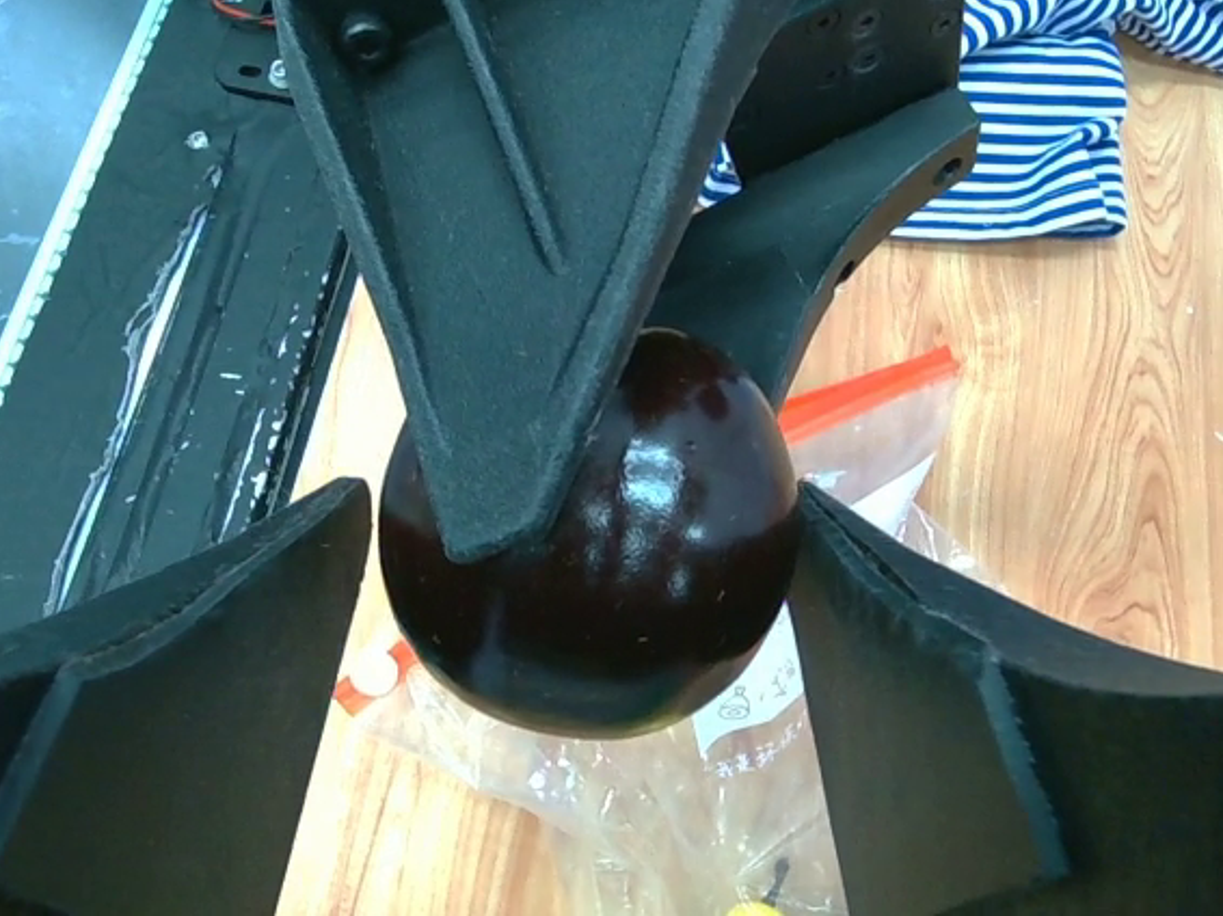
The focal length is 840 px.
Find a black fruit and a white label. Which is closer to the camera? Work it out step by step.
Black fruit: pixel (610, 625), depth ≈ 10.4 cm
White label: pixel (770, 688), depth ≈ 26.5 cm
Depths: 10.4 < 26.5
Closer: black fruit
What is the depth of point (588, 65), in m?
0.109
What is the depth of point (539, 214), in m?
0.104
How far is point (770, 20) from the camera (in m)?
0.104
